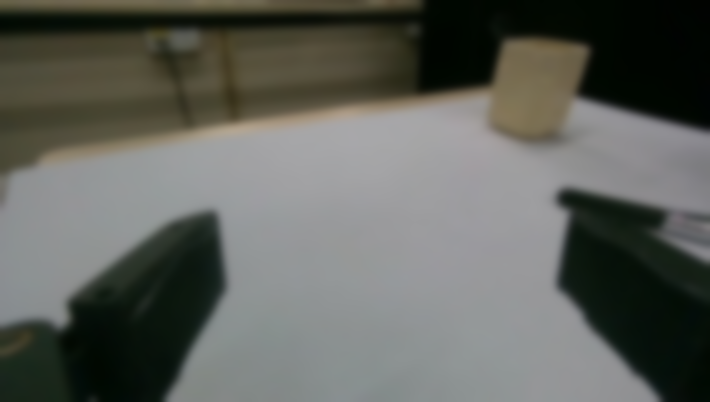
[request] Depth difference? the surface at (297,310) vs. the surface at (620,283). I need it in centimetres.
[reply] It's 14.1 centimetres farther away.
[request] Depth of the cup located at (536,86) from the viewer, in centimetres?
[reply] Depth: 42.2 centimetres.
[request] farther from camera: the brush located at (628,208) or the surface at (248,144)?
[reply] That would be the surface at (248,144).
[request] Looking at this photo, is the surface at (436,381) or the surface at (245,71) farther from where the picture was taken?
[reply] the surface at (245,71)
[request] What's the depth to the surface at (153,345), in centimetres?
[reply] Somewhere near 6.6 centimetres.
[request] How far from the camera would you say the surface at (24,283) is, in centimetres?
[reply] 22.5 centimetres or so.
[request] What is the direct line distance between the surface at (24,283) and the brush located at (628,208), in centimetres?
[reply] Approximately 44.6 centimetres.
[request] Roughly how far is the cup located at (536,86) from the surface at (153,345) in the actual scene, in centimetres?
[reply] Just about 46.3 centimetres.
